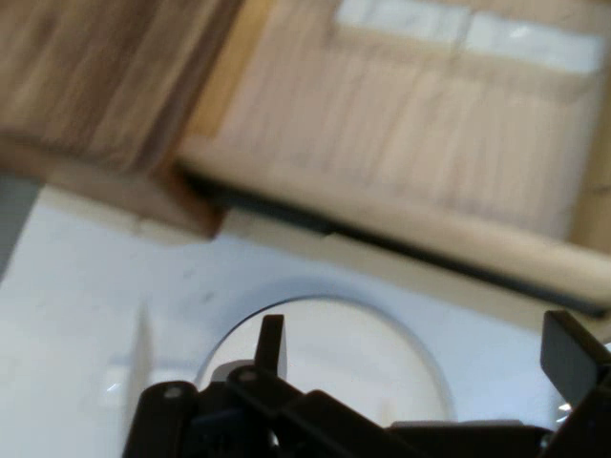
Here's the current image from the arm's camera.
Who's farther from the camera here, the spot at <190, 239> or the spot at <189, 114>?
The spot at <190, 239>.
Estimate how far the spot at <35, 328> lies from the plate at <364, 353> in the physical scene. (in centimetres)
Straight line: 26.8 centimeters.
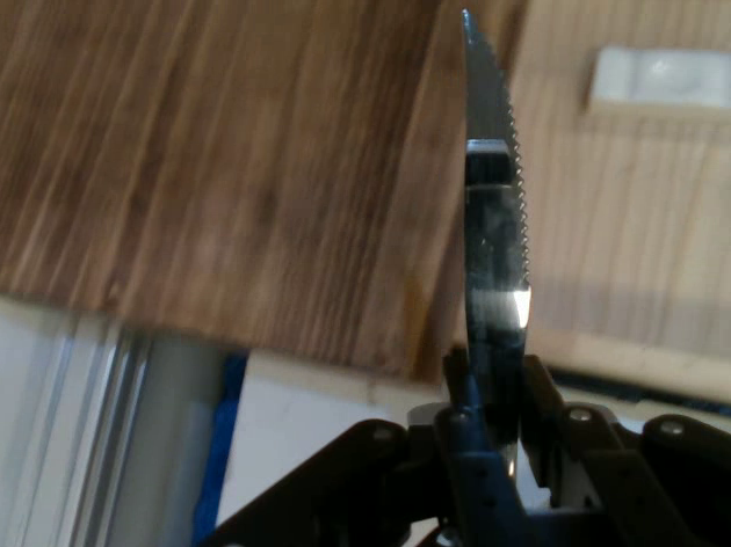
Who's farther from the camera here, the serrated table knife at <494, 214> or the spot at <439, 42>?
The spot at <439, 42>.
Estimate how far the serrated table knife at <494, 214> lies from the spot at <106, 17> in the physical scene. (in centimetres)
Straight line: 42.1 centimeters.
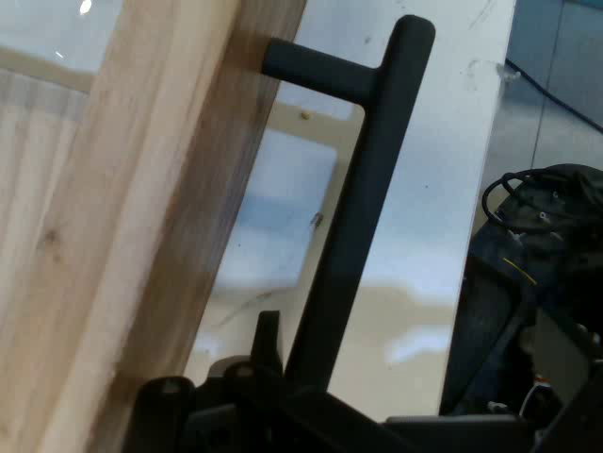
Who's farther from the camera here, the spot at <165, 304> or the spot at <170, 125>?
The spot at <165, 304>.
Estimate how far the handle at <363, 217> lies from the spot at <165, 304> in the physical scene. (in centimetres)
Straight line: 7.2 centimeters.
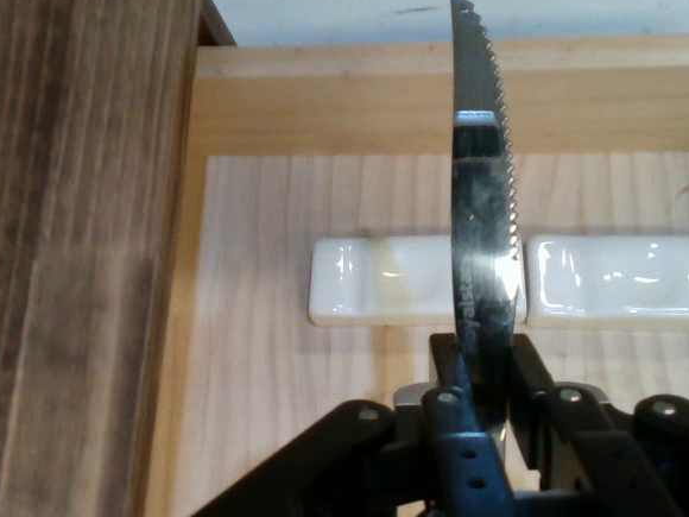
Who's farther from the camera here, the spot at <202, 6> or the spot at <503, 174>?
The spot at <202, 6>.
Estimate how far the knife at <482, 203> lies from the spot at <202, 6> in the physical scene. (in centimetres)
Straight line: 22.2 centimeters.
